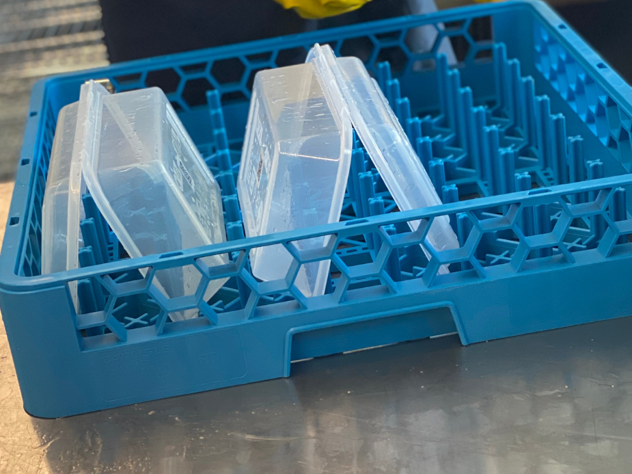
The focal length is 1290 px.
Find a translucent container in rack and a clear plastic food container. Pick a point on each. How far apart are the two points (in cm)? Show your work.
Translucent container in rack: at (292, 168), depth ~ 92.0 cm
Clear plastic food container: at (149, 181), depth ~ 91.7 cm
Offset in the image plane ~ 10.2 cm
Depth offset = 92.0 - 91.7 = 0.3 cm
Straight-line distance = sqrt(offset in the image plane**2 + depth offset**2) = sqrt(10.2**2 + 0.3**2) = 10.2 cm
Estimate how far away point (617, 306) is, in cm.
90.0
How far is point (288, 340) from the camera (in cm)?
87.7
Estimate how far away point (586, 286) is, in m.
0.89
